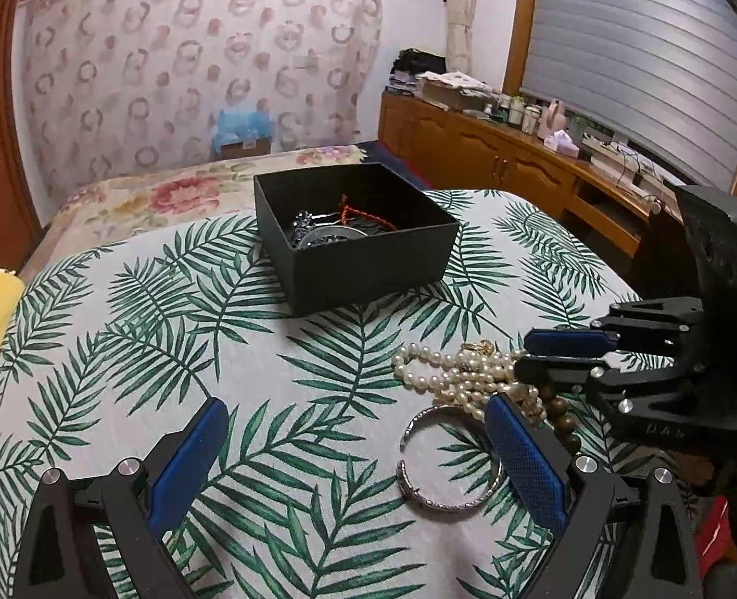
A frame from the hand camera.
Find the real distance, not the image one, between the point at (210,487) and the point at (407,260).
approx. 189 mm
Next: the point at (340,375) or the point at (317,175), which is closer to the camera?
the point at (340,375)
Which is closer to the camera if you compare the point at (407,260) and the point at (210,487)?
the point at (210,487)
How far away from the viewer does the point at (249,487) sit?
approx. 129 mm
